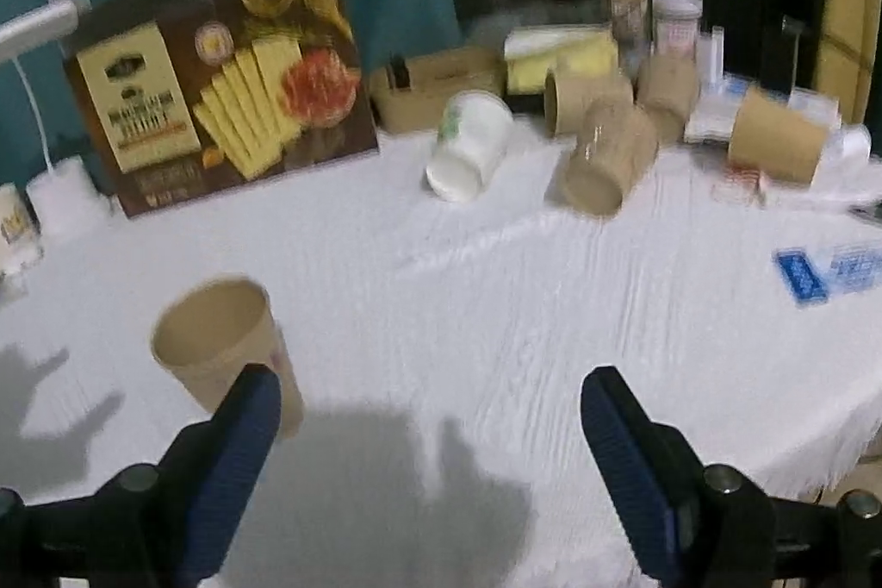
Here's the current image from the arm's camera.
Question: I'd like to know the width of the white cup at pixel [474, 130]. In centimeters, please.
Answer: About 6.4 cm.

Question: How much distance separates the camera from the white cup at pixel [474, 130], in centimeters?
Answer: About 48.7 cm.

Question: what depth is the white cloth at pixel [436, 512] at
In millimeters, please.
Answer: About 243 mm.

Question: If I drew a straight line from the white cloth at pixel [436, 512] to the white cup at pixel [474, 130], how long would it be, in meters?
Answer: About 0.342 m.

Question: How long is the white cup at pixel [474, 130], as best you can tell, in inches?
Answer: About 4.5 in.

